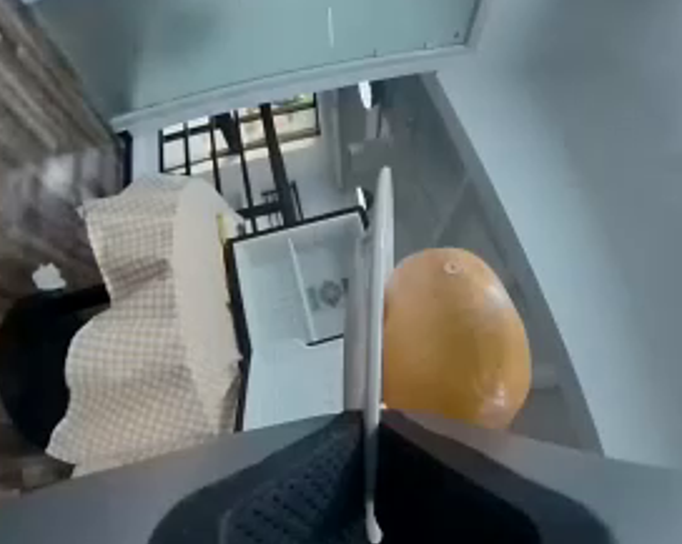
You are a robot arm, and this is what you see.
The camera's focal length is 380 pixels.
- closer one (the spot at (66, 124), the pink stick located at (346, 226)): not in the image
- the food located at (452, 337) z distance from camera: 0.12 metres
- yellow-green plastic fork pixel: no yellow-green plastic fork in this image
